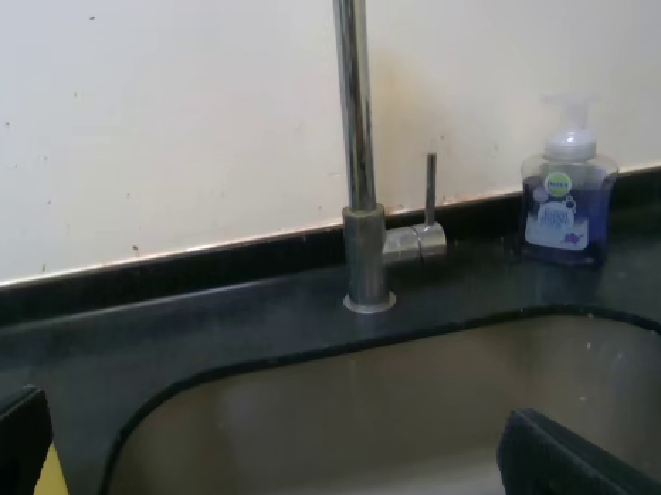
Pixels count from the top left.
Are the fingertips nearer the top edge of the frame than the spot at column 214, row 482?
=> yep
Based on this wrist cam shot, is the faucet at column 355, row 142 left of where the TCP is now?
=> nope
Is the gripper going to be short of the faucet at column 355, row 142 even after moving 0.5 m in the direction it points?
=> nope
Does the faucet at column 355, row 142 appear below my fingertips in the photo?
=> nope
